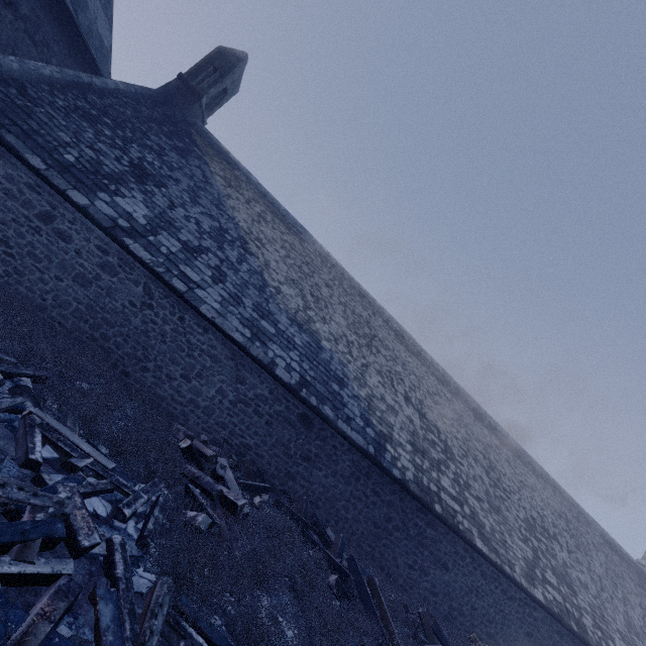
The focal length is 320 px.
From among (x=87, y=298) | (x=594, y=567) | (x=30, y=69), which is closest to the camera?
(x=87, y=298)

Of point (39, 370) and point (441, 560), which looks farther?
point (441, 560)

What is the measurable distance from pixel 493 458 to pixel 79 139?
68.4 ft

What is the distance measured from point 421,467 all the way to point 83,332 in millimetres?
11002

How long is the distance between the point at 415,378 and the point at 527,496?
868 centimetres

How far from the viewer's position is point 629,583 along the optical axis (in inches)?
743

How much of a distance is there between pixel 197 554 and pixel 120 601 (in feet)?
4.12

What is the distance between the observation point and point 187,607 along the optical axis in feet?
12.3

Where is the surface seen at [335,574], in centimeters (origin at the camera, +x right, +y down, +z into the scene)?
(28, 563, 721)

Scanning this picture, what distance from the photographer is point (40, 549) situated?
326 centimetres

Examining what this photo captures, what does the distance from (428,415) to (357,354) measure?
4.45 meters

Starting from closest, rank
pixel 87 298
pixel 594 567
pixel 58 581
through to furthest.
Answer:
pixel 58 581 < pixel 87 298 < pixel 594 567

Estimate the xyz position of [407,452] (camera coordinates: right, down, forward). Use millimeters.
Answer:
(2921, 4496, 11195)

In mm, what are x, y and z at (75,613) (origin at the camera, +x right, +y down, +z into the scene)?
(-2287, 2678, 2980)

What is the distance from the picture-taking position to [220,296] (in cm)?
930

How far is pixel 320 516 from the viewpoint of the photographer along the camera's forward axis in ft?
31.3

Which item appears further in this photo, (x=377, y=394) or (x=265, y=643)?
(x=377, y=394)

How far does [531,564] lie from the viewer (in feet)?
41.3

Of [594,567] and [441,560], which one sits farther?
[594,567]

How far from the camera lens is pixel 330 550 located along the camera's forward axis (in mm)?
8039

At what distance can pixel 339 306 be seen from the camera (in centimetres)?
1408

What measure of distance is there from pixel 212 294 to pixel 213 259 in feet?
4.78

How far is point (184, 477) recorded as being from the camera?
19.9ft
